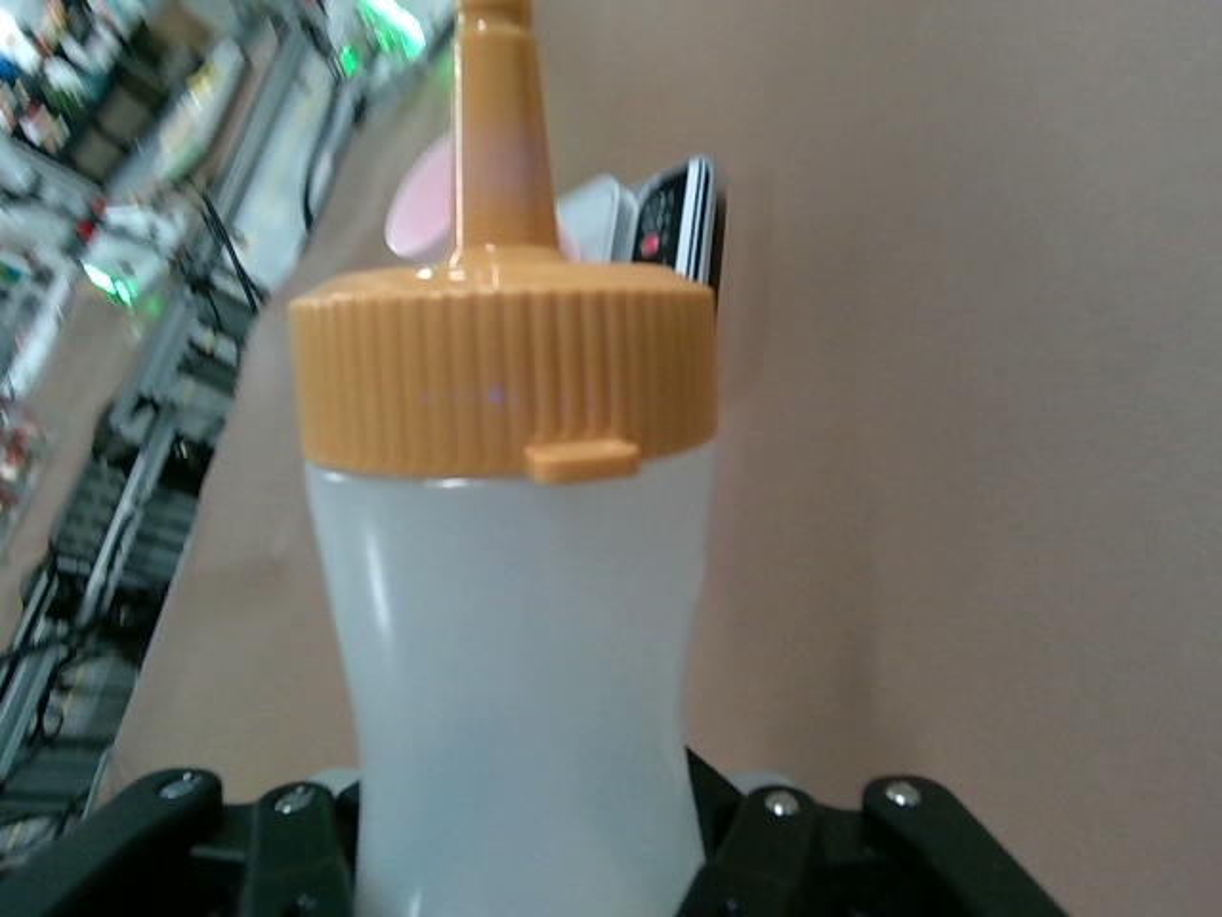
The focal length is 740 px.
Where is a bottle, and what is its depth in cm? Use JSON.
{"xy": [512, 631], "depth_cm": 8.1}
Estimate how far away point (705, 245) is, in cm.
38.3
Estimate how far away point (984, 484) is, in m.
0.262
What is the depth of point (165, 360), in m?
1.388
